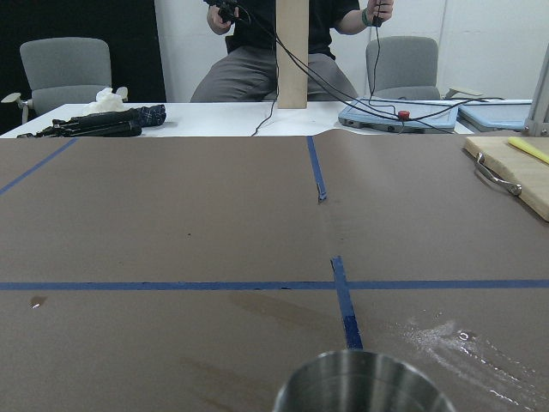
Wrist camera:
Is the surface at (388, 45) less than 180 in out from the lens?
yes
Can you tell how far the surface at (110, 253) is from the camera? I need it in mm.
Depth: 378 mm.
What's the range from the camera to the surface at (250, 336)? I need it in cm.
The camera is 28 cm from the surface at (250, 336).
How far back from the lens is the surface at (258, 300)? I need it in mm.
Roughly 317 mm from the viewpoint.
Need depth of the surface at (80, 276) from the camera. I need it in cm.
Around 35 cm.
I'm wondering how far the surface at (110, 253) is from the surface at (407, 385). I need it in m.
Estimated: 0.32 m.
